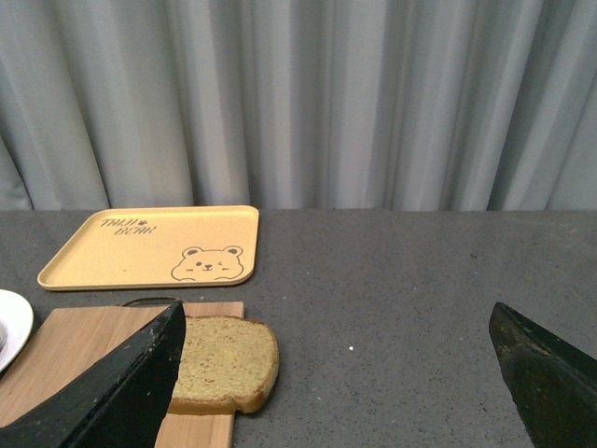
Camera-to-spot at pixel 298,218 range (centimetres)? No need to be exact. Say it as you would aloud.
seventy-one centimetres
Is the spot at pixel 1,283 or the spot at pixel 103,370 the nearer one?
the spot at pixel 103,370
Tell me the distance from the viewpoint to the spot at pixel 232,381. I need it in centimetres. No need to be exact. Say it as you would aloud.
thirty-six centimetres
